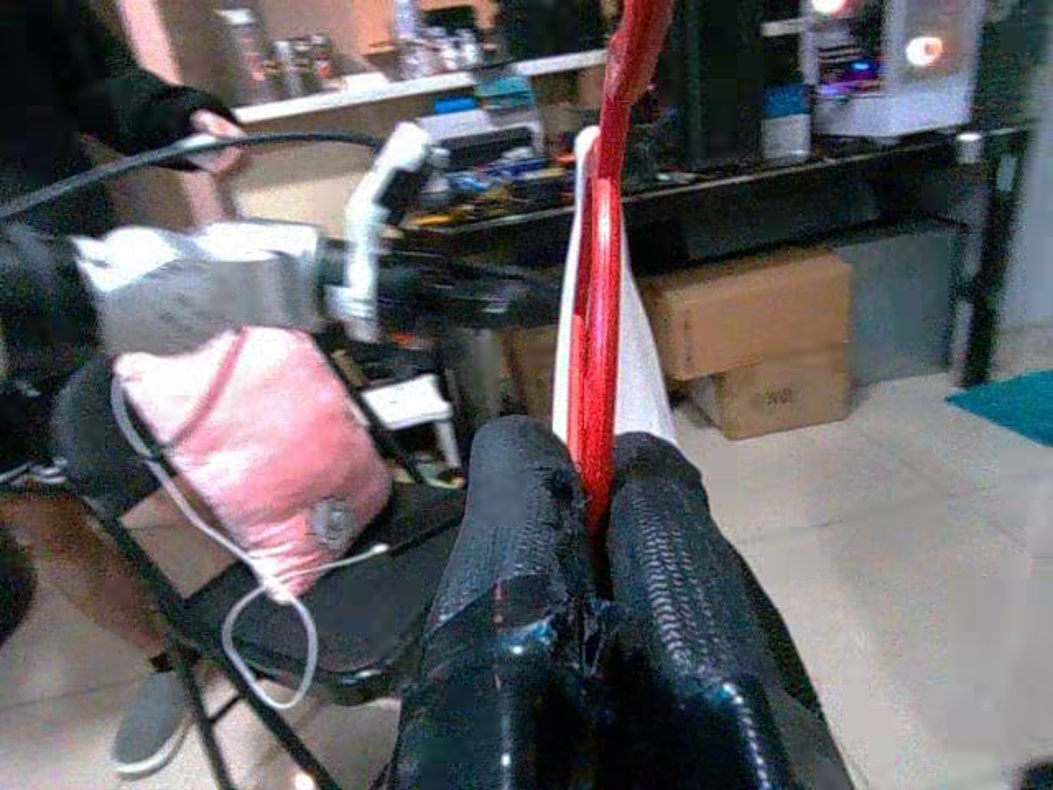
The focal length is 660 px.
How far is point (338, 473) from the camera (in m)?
0.93
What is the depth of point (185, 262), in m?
0.34
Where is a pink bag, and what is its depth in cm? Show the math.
Location: (250, 415)
Edges: (191, 484), (339, 383)
Apparent size = sqrt((339 - 191)^2 + (484 - 383)^2) = 179 px
Real size: about 24.3 cm
Distance from the camera = focal length * real size / apparent size = 660 * 24.3 / 179 = 89.6 cm
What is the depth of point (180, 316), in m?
0.35
